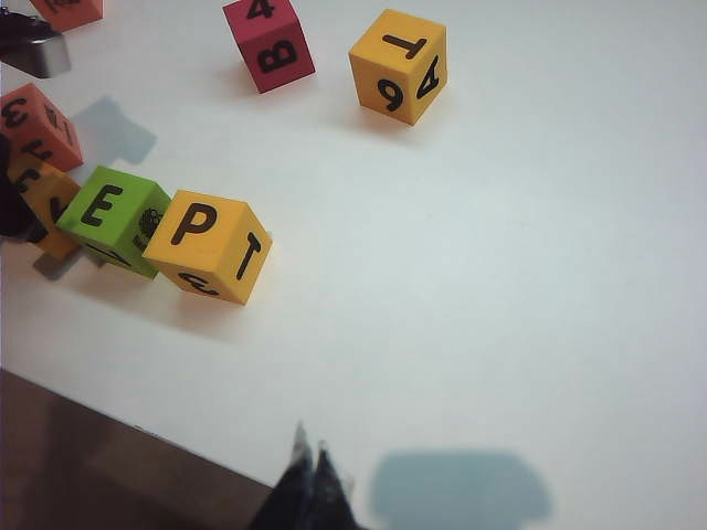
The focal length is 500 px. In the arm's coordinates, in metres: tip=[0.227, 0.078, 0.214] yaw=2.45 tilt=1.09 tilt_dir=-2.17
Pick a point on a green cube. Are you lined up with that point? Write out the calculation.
Green cube: at (112, 209)
Where the gripper would land, going straight down: (406, 523)
Gap right in the image ≈ -0.182 m
Gap up in the image ≈ 0.174 m
Image right, in the arm's axes = (cos(yaw), sin(yaw)) = (cos(2.45), sin(2.45)) = (-0.770, 0.638)
Image up, in the arm's axes = (-sin(yaw), cos(yaw)) = (-0.638, -0.770)
Move = gap right × image right + gap up × image up = -0.182 × (-0.770, 0.638) + 0.174 × (-0.638, -0.770) = (0.029, -0.250) m
Goal = tip + move = (0.227, 0.078) + (0.029, -0.250) = (0.256, -0.172) m
Length of the move = √(0.029² + (-0.250)²) = 0.252 m
Lined up (within 0.02 m)? 0.252 ≥ 0.02, so no
